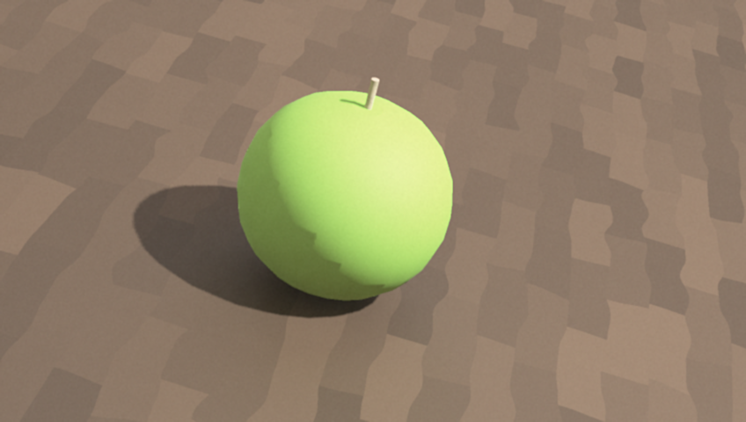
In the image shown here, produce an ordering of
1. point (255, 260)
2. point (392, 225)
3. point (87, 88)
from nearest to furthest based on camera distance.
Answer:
1. point (392, 225)
2. point (255, 260)
3. point (87, 88)

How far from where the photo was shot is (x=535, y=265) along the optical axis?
50.9 centimetres

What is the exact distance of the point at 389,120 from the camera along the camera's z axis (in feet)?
1.425

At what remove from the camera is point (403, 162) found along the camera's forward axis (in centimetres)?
42.5

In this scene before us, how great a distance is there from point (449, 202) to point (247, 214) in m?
0.065

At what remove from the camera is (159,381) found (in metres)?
0.400

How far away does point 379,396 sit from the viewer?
1.371 ft

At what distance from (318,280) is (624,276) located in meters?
0.140

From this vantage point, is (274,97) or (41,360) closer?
(41,360)

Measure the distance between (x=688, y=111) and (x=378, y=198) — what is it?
0.298 metres

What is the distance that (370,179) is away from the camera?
1.375 ft

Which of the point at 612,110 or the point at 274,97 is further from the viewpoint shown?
the point at 612,110

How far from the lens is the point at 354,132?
0.425m

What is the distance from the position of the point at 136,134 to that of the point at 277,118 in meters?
0.101

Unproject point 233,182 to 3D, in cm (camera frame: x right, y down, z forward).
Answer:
(-5.1, -1.1, 50.8)

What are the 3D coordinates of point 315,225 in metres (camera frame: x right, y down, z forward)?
(-0.018, 0.004, 0.420)

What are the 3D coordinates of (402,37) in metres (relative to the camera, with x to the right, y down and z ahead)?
(0.014, -0.084, 0.666)

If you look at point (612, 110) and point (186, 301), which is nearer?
point (186, 301)

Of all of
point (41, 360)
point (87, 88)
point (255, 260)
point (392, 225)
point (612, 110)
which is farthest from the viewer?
point (612, 110)

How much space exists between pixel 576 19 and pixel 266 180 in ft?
1.185

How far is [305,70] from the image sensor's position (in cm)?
60.7

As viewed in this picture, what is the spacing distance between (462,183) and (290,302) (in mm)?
125

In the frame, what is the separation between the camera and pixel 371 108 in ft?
1.431
